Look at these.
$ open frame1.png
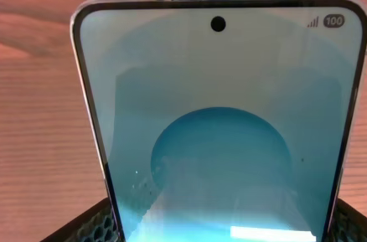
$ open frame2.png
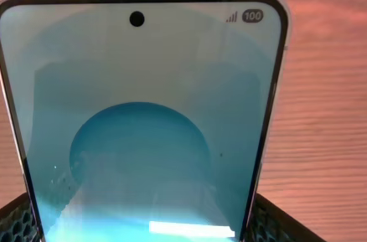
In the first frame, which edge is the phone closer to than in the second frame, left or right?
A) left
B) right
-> B
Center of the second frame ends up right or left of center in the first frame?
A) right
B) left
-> A
